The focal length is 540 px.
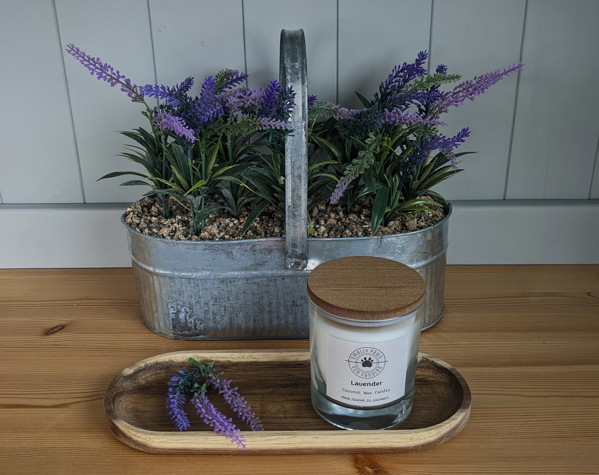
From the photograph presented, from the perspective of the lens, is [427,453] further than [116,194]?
No

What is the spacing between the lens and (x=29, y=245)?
76cm

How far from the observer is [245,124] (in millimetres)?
514

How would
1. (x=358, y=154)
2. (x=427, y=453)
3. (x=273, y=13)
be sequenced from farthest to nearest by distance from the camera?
1. (x=273, y=13)
2. (x=358, y=154)
3. (x=427, y=453)

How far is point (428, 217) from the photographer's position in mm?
604

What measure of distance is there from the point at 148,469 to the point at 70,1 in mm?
553

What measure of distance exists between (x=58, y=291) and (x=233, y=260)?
30 cm

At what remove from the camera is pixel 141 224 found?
1.94 feet

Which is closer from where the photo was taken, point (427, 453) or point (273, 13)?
point (427, 453)

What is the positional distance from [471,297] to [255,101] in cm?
37

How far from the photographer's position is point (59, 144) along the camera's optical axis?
28.9 inches

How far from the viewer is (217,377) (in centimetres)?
51

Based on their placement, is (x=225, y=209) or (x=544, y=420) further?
(x=225, y=209)

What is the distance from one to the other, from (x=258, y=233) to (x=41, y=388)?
0.87ft

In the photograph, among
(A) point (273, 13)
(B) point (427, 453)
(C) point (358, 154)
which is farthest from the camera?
(A) point (273, 13)

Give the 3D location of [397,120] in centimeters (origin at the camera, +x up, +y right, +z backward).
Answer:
(12, 10, -54)

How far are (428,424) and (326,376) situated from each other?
100mm

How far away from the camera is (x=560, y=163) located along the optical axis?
0.74m

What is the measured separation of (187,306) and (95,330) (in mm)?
127

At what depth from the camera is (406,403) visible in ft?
1.54

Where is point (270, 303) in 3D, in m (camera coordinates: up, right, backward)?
(-0.07, -0.03, -0.58)

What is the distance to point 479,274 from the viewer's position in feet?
2.44

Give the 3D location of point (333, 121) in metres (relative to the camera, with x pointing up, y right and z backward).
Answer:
(0.14, 0.04, -0.64)
